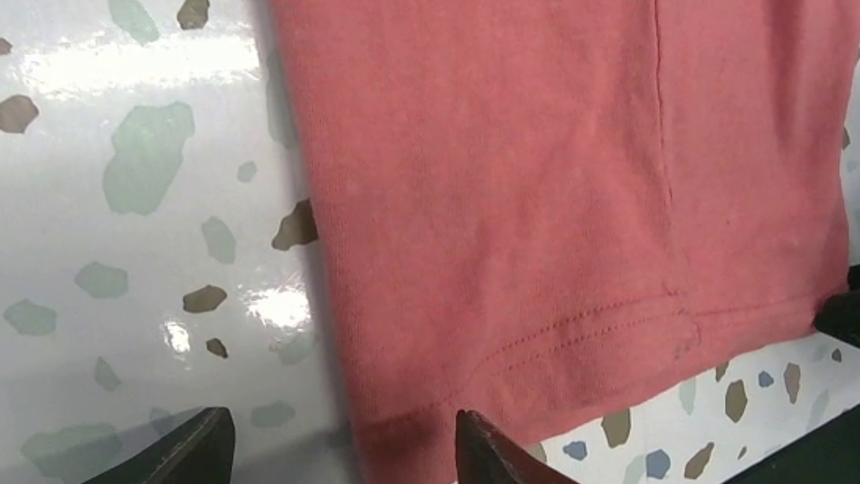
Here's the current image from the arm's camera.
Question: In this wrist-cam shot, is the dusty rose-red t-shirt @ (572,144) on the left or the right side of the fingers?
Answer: Right.

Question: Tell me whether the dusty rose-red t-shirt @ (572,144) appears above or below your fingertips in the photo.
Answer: Above.

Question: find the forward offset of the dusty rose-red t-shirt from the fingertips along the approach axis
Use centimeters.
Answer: Approximately 8 centimeters.

